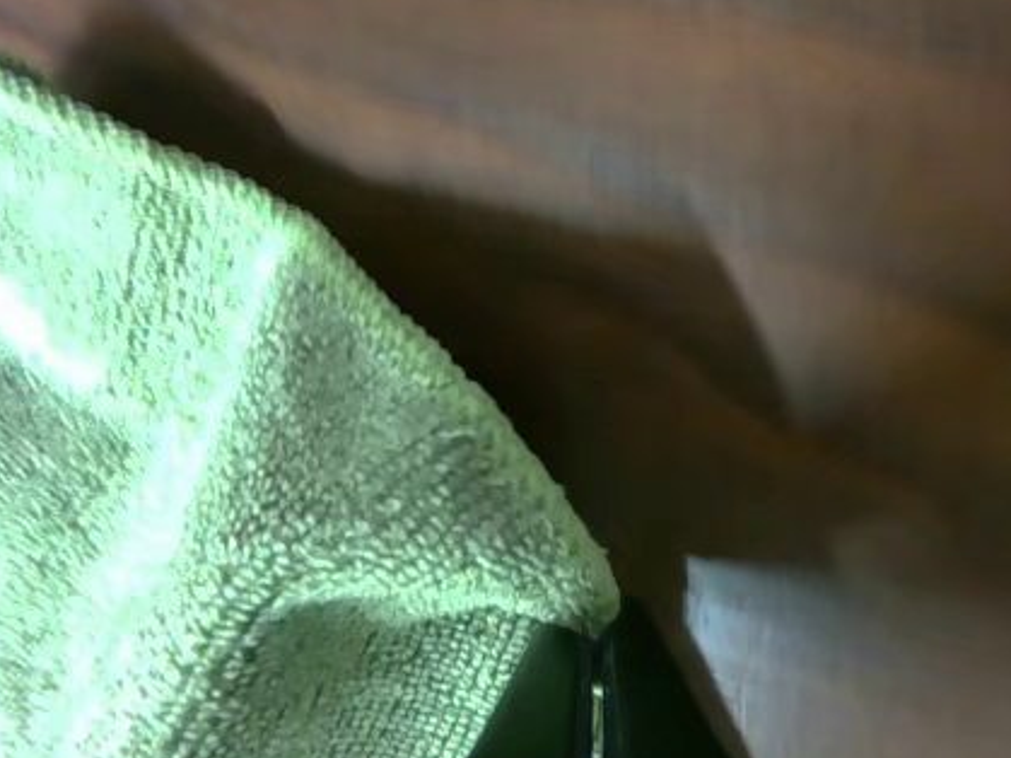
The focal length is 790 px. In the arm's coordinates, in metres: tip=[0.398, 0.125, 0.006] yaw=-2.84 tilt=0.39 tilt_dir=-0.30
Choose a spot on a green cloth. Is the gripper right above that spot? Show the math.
Green cloth: pixel (211, 546)
Going straight down, the gripper lands at: (625, 592)
Error right in the picture ≈ -0.057 m
Error up in the picture ≈ 0.005 m
Picture right, in the arm's axes = (cos(yaw), sin(yaw)) = (cos(-2.84), sin(-2.84)) = (-0.955, -0.297)
Picture up, in the arm's axes = (-sin(yaw), cos(yaw)) = (0.297, -0.955)
Move = error right · picture right + error up · picture up = -0.057 · (-0.955, -0.297) + 0.005 · (0.297, -0.955) = (0.056, 0.012) m
Target = tip + move = (0.398, 0.125) + (0.056, 0.012) = (0.454, 0.137) m
Length of the move = √(0.056² + 0.012²) = 0.057 m
Lined up (within 0.02 m)? 0.057 ≥ 0.02, so no
